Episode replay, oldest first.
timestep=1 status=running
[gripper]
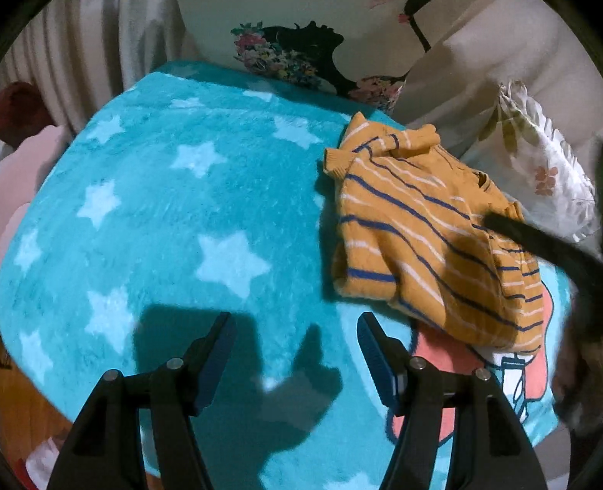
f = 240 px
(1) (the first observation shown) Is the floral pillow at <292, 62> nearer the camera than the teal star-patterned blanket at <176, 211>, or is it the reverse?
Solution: teal star-patterned blanket
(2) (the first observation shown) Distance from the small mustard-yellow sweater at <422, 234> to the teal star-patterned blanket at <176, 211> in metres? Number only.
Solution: 0.21
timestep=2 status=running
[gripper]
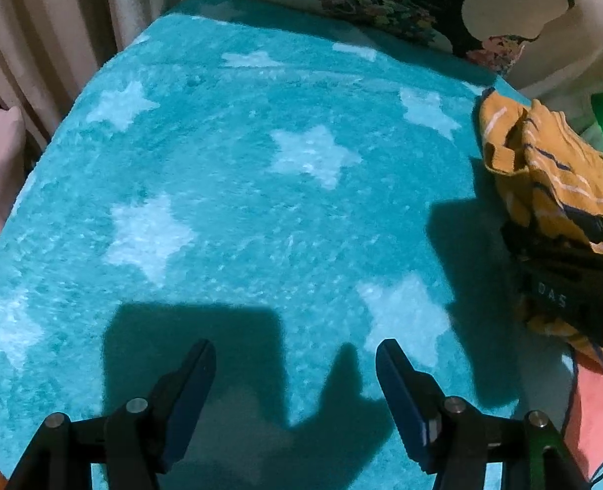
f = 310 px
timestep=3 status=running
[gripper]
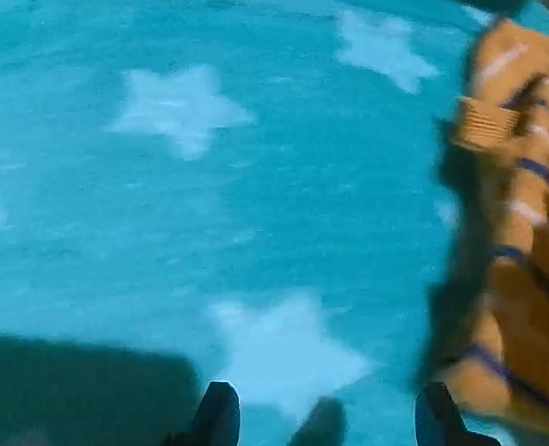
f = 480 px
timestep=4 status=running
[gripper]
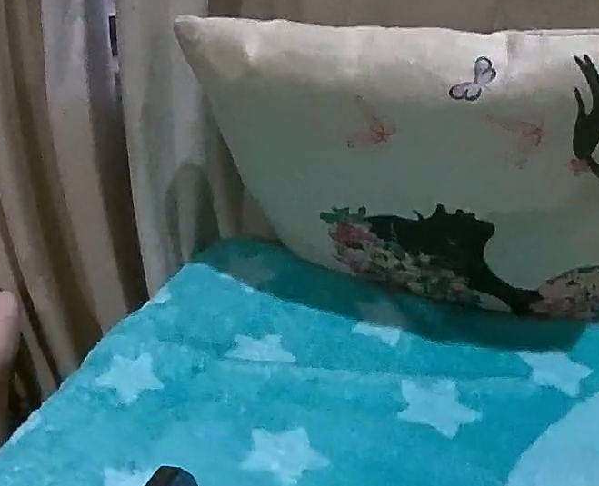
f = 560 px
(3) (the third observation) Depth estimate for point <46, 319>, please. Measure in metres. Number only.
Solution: 0.16
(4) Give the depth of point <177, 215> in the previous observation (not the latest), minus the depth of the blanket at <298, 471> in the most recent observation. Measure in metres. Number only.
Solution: -0.16
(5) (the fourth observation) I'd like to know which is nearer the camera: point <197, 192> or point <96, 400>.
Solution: point <96, 400>
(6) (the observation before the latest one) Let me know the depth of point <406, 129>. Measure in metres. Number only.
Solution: 0.22
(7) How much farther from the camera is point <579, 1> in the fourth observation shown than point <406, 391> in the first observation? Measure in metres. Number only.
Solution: 0.30
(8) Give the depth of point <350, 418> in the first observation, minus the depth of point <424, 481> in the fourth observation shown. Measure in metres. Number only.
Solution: -0.18
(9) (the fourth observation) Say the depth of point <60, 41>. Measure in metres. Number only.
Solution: 0.52
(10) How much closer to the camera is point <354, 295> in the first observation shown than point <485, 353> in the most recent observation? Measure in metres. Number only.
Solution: 0.25
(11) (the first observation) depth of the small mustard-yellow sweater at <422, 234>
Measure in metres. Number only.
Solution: 0.19
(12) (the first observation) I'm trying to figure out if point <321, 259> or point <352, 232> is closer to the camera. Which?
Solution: point <352, 232>
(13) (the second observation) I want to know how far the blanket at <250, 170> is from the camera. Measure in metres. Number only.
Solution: 0.18
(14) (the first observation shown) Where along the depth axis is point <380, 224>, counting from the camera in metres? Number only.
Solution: 0.17
